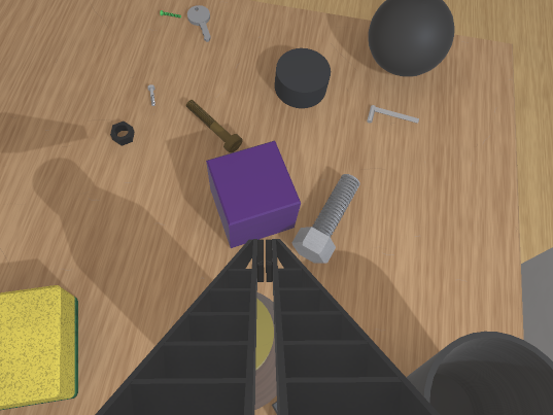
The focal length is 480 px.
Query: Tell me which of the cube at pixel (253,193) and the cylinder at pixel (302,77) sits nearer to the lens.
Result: the cube
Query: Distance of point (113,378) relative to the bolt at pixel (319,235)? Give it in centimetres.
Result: 17 centimeters
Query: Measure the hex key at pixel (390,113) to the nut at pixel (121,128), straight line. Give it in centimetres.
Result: 22 centimeters
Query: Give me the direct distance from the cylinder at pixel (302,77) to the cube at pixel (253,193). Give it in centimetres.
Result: 12 centimeters
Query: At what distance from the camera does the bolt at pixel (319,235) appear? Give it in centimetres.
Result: 34 centimeters
